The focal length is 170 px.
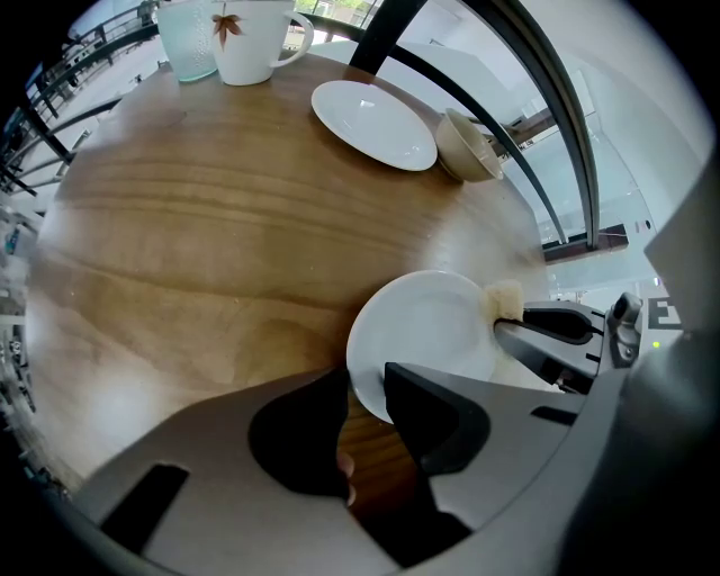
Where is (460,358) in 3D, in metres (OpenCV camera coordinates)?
(0.090, 0.065, 0.139)

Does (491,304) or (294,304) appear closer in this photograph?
(294,304)

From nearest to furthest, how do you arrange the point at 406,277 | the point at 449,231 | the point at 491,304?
the point at 406,277 → the point at 491,304 → the point at 449,231

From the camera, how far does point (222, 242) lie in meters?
0.083

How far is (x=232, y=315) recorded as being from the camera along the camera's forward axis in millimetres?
82

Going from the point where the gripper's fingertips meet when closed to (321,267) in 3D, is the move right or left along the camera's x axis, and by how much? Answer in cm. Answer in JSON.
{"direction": "left", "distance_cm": 3.5}

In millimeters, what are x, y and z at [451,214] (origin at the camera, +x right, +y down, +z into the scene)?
(101, -84, 174)

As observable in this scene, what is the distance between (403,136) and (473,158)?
82 millimetres

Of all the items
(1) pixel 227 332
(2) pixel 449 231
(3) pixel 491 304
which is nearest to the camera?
(1) pixel 227 332

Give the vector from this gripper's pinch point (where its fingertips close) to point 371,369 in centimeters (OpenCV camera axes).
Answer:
(-0.2, 0.1, -0.4)

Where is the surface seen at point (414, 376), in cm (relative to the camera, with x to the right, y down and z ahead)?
(2.6, 4.5, 7.9)

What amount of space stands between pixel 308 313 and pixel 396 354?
0.224 feet

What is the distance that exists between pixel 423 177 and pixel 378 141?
0.203 ft

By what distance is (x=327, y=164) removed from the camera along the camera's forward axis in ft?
0.386

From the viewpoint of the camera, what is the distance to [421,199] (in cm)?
15.6

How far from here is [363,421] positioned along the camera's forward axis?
4.10 inches

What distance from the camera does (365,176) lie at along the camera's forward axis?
5.15 inches

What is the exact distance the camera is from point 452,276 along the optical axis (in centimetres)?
12.7

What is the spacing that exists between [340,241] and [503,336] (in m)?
0.165

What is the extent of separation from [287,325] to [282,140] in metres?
0.143

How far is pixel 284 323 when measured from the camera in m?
0.094

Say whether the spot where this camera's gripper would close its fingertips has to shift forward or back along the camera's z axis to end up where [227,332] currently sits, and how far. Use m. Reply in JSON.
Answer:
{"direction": "back", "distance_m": 0.030}

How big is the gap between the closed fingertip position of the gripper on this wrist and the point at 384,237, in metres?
0.095

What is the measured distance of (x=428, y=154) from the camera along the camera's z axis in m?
0.160

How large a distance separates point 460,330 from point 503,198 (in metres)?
0.338

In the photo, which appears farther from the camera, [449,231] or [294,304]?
[449,231]

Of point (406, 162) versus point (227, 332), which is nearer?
point (227, 332)
